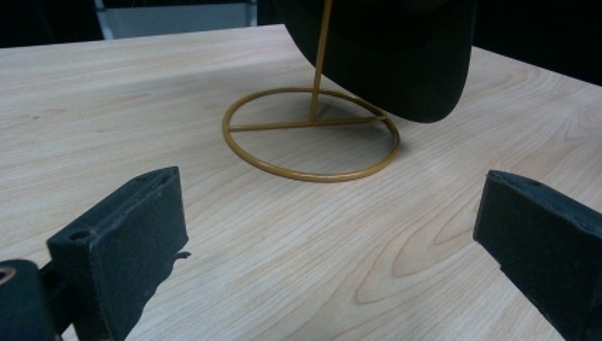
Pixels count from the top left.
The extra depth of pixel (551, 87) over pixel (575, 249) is 365 millimeters.
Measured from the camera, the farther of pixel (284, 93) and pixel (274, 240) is pixel (284, 93).
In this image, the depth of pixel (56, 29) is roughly 1239 millimeters.
